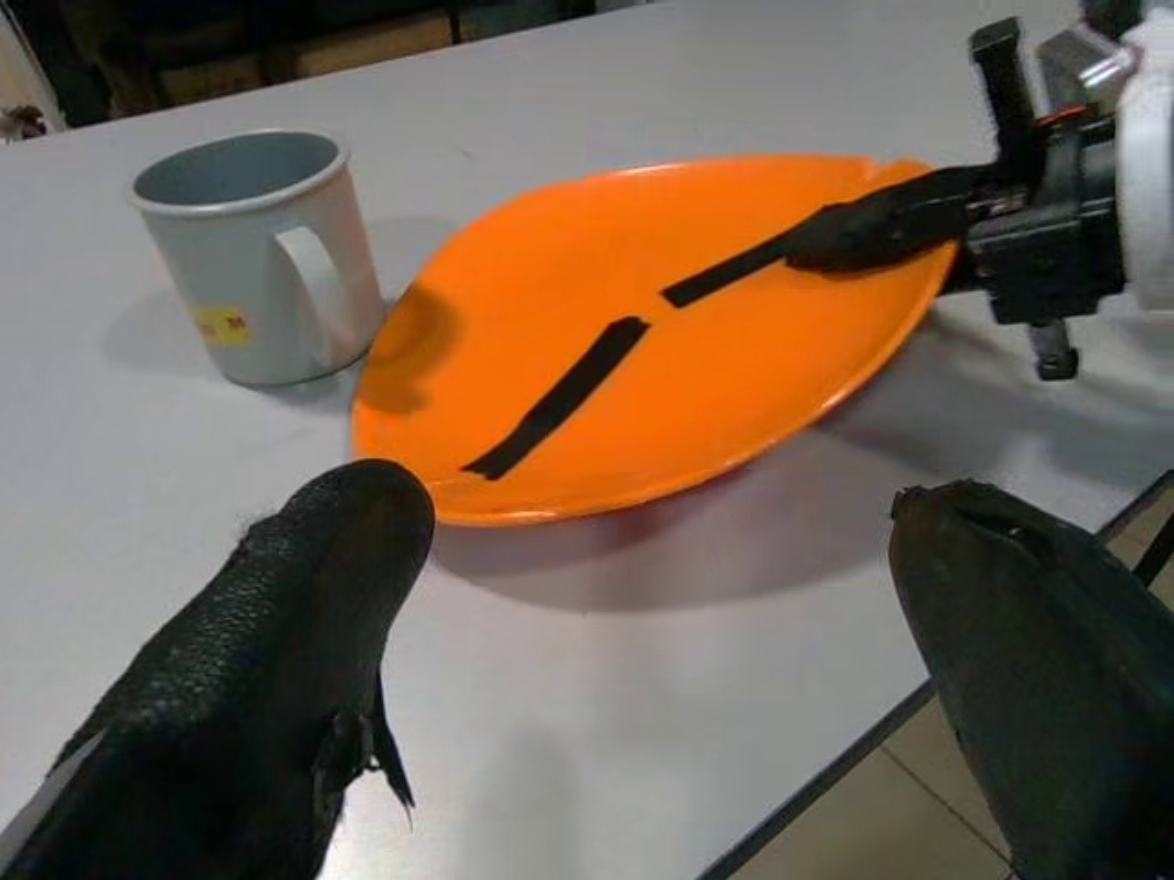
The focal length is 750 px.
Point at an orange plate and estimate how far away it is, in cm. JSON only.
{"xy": [727, 374], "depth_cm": 26.4}
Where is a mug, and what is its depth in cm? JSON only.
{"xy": [250, 215], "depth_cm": 25.8}
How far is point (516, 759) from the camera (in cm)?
18.6
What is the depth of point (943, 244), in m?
0.243
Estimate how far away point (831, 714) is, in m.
0.190
